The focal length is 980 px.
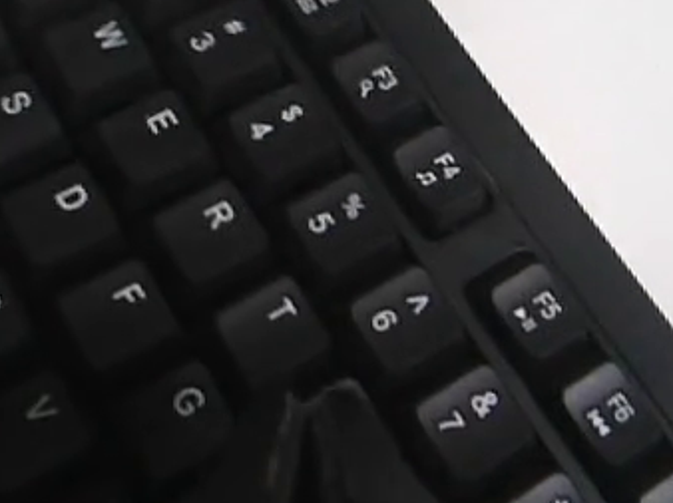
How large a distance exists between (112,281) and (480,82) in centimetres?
7.3

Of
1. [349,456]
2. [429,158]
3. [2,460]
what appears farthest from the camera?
[429,158]

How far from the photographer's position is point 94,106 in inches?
6.25

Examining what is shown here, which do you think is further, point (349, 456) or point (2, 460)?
point (2, 460)

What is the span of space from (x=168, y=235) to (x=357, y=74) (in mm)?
43

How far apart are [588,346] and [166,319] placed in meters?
0.07

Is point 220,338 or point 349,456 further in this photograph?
point 220,338

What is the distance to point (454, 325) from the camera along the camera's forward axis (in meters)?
0.15

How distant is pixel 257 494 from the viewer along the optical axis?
89 millimetres

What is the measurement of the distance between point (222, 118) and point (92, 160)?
2.2cm

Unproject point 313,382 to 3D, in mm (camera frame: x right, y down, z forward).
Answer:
(-3, 20, 148)

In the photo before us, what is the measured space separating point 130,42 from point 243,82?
20 millimetres

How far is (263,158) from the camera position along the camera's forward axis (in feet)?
0.52

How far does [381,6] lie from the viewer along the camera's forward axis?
0.570 feet

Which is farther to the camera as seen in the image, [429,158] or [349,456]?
[429,158]

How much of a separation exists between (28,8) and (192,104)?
0.03 metres

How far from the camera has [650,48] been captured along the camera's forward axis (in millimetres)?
208

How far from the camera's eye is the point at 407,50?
0.562 ft

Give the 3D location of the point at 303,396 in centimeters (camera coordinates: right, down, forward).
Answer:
(-0.5, 2.2, 14.7)

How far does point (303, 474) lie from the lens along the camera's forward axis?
0.10 m

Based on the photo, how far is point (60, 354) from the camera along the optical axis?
145 mm

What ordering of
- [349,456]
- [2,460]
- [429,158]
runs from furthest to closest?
[429,158] > [2,460] > [349,456]

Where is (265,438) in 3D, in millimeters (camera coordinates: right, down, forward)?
(-7, 19, 101)
